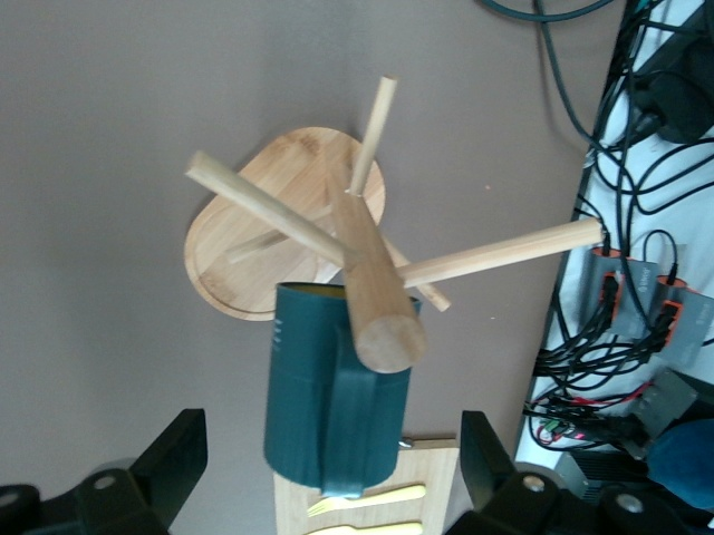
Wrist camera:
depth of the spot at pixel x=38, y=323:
44.0cm.
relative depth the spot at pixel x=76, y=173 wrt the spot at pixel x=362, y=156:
11.4cm.
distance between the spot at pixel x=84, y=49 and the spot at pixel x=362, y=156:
26.0cm.
